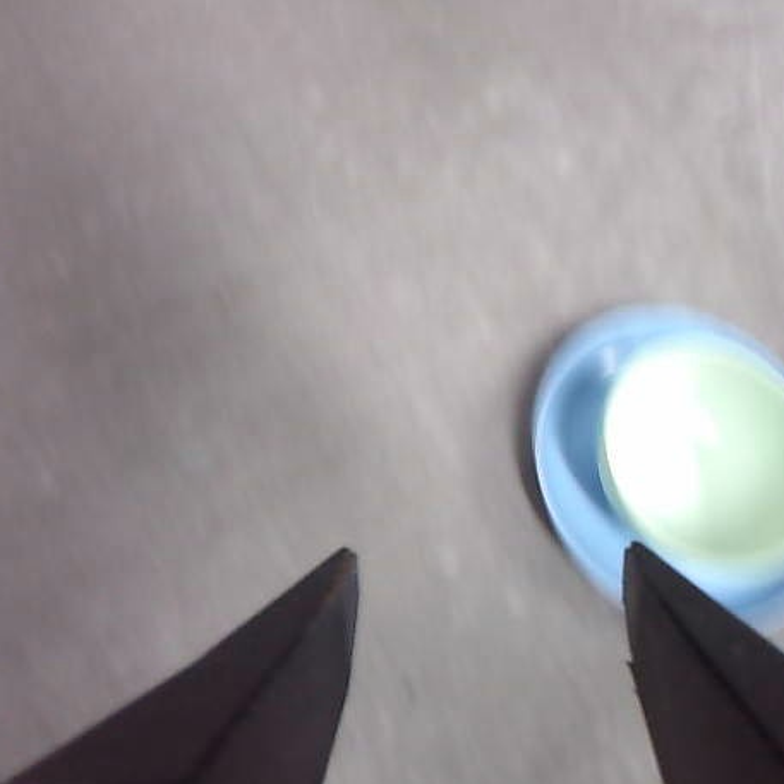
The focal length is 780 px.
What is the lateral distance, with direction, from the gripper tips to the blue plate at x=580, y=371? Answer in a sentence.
The lateral offset of the blue plate at x=580, y=371 from the gripper fingertips is 5.3 cm right.
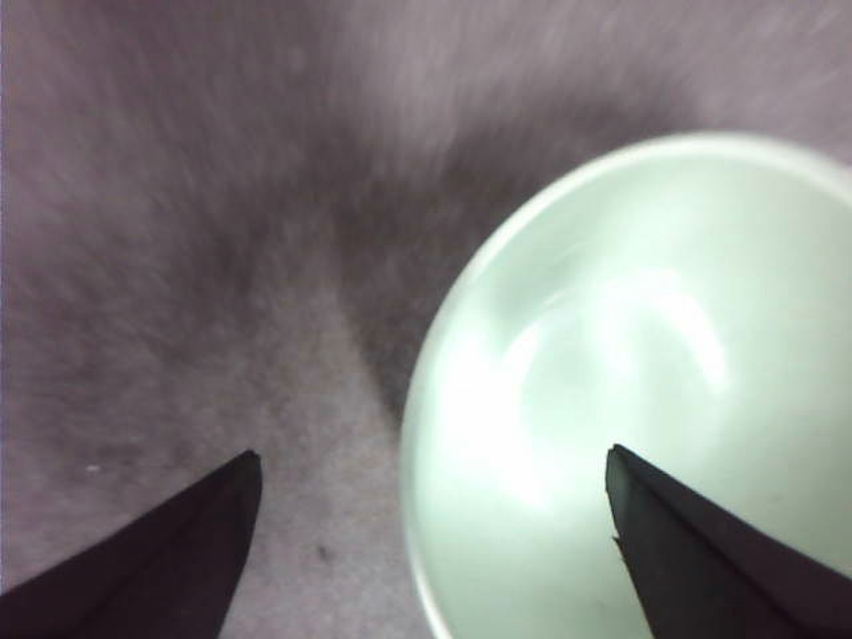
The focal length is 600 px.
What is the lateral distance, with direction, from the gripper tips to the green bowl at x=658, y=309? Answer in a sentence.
The lateral offset of the green bowl at x=658, y=309 from the gripper fingertips is 6.2 cm right.
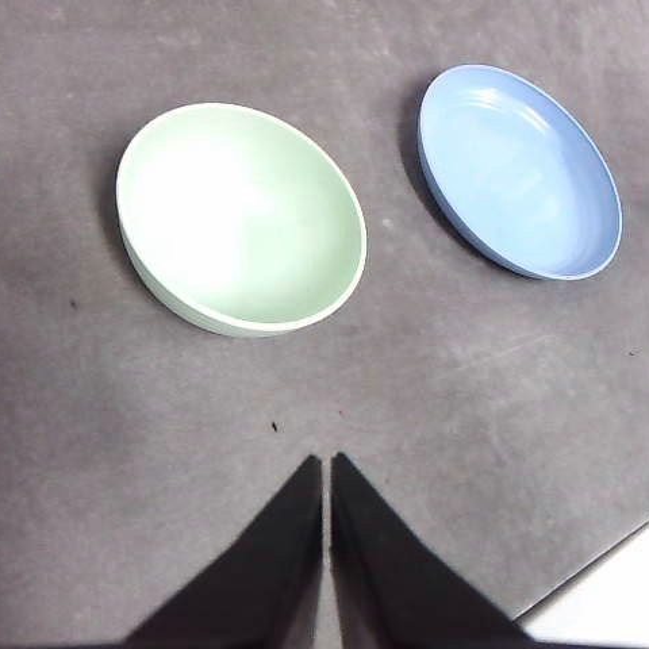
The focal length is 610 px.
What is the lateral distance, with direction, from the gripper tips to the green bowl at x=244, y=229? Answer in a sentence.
The lateral offset of the green bowl at x=244, y=229 from the gripper fingertips is 5.2 cm left.
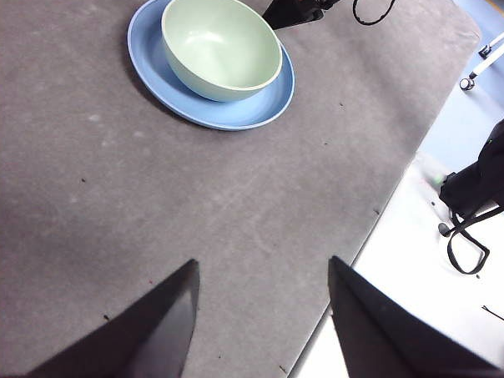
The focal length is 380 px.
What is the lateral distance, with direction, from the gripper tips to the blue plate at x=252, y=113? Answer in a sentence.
The lateral offset of the blue plate at x=252, y=113 from the gripper fingertips is 1.6 cm left.
